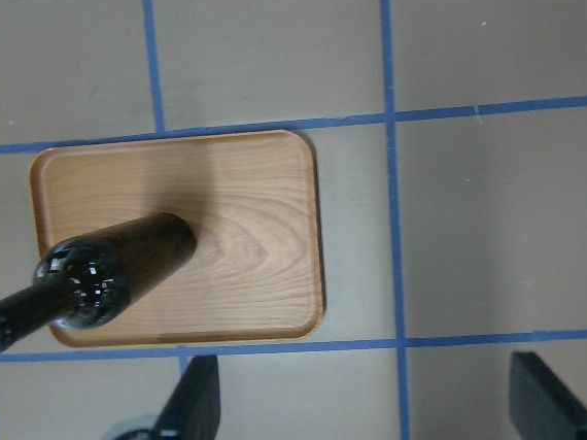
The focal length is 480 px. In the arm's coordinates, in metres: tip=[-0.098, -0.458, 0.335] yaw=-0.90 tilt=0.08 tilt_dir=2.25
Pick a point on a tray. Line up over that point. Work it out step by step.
Tray: pixel (242, 188)
Going straight down, the gripper lands at: (363, 214)
Gap right in the picture: about -0.128 m
Gap up in the picture: about 0.029 m
Picture right, in the arm's axes = (cos(yaw), sin(yaw)) = (cos(-0.90), sin(-0.90)) = (0.622, -0.783)
Picture up, in the arm's axes = (-sin(yaw), cos(yaw)) = (0.783, 0.622)
Move = gap right * picture right + gap up * picture up = -0.128 * (0.622, -0.783) + 0.029 * (0.783, 0.622) = (-0.057, 0.118) m
Target = tip + move = (-0.098, -0.458) + (-0.057, 0.118) = (-0.155, -0.340) m
Distance to move = sqrt((-0.057)^2 + 0.118^2) = 0.131 m
Lined up to begin with (within 0.02 m)? 0.131 >= 0.02, so no
